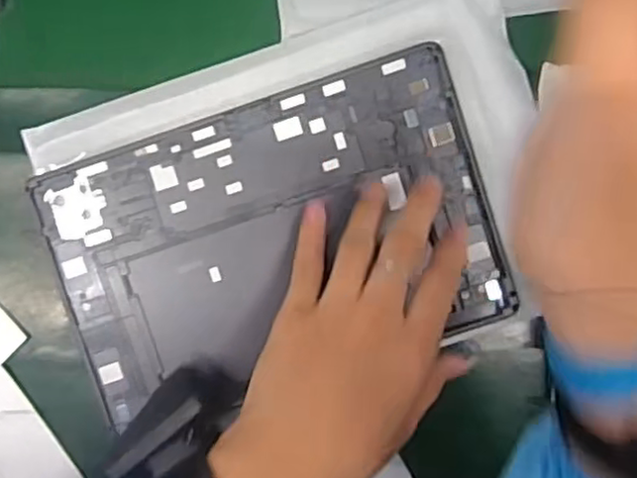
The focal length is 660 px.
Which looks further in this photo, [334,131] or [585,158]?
[334,131]

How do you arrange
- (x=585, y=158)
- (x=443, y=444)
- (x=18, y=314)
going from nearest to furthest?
1. (x=585, y=158)
2. (x=18, y=314)
3. (x=443, y=444)

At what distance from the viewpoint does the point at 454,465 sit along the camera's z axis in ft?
1.327

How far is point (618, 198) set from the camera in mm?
196

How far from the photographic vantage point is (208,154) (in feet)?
1.277

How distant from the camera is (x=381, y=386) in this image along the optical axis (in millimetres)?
331

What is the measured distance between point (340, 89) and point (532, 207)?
8.71 inches

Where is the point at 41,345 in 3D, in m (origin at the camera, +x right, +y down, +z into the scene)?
(-0.166, 0.064, 0.372)

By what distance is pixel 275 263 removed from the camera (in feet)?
1.300

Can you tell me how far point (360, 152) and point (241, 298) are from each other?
0.365ft

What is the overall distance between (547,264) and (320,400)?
14.7 centimetres

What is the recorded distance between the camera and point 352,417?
0.321m

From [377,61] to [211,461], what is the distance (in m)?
0.250

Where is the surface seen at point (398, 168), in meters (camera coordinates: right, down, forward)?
(0.045, -0.040, 0.409)

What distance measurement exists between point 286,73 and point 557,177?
0.231 m

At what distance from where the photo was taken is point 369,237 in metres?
0.364

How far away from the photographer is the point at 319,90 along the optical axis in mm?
405

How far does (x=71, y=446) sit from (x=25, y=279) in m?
0.105

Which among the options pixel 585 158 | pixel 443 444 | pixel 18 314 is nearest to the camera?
pixel 585 158

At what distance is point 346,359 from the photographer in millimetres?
332

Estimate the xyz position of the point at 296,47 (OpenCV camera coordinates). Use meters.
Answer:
(-0.015, -0.112, 0.406)

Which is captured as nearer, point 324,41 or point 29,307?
point 29,307
